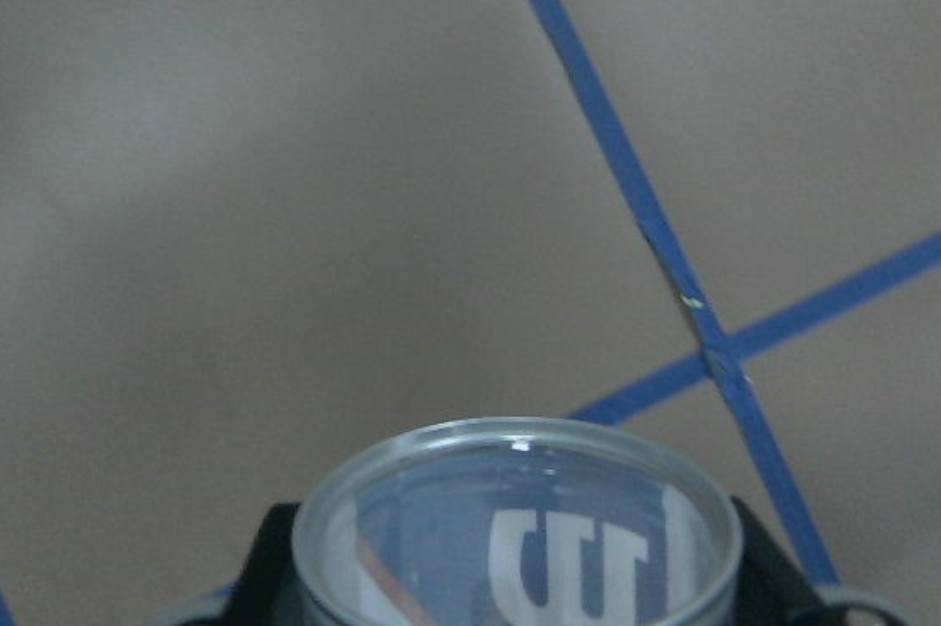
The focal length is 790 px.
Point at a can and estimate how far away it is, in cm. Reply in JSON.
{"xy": [492, 534], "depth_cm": 19.7}
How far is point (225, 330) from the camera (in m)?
0.245
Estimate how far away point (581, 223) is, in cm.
25.9
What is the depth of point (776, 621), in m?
0.118
